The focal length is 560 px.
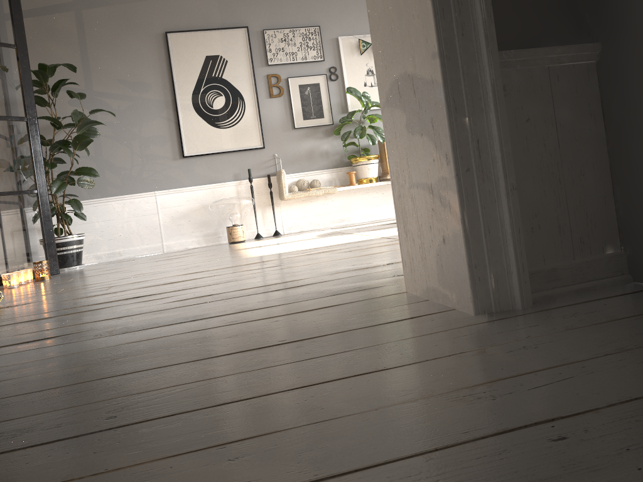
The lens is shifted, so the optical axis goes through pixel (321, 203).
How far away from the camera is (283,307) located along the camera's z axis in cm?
168

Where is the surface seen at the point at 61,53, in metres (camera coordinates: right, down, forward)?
(-2.44, -1.41, 5.21)

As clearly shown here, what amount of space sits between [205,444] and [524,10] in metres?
1.19

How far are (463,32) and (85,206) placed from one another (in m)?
4.73

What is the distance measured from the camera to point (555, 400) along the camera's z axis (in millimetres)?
745

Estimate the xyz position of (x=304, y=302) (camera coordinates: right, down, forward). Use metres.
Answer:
(-0.05, 0.31, 1.71)

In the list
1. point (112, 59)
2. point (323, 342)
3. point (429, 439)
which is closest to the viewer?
point (429, 439)

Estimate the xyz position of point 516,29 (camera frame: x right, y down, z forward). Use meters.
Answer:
(0.47, -0.42, 1.34)

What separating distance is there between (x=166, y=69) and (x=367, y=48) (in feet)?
6.75

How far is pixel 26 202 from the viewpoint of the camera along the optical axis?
414 cm

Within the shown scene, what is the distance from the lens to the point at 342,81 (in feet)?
19.1

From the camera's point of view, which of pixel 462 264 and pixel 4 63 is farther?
pixel 4 63

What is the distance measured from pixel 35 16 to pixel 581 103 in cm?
525

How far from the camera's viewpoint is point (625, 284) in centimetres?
136

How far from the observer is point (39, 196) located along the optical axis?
13.8 feet

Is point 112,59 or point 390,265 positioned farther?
point 112,59

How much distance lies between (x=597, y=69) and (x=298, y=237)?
3.59m

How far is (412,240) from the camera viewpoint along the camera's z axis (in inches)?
61.1

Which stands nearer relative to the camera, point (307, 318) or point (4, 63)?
point (307, 318)

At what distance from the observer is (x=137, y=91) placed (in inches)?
211

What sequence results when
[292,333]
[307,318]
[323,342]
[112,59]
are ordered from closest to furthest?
[323,342], [292,333], [307,318], [112,59]

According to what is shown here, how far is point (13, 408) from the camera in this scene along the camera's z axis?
104 centimetres

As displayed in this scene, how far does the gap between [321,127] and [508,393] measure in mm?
5077
